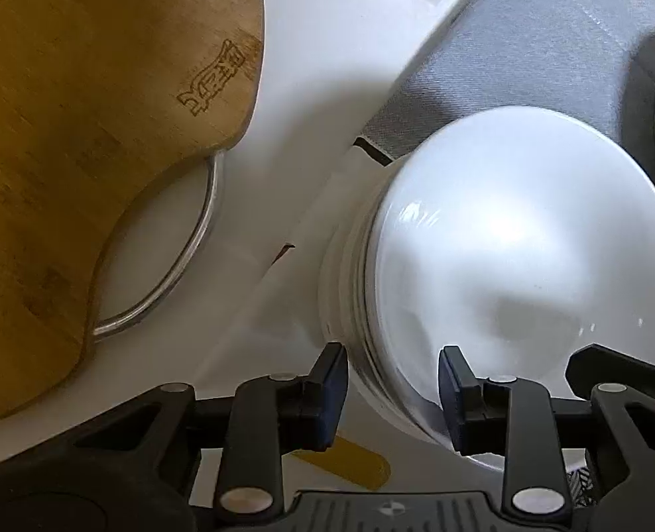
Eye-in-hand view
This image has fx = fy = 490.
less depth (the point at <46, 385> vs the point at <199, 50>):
The point at <46, 385>.
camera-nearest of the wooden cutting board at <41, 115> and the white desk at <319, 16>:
The wooden cutting board.
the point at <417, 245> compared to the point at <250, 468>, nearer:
The point at <250, 468>.
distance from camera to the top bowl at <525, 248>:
16.1 centimeters.
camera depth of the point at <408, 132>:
23.1 centimeters.
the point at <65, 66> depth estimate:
18.1 centimeters.
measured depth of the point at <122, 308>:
19.3 centimeters.
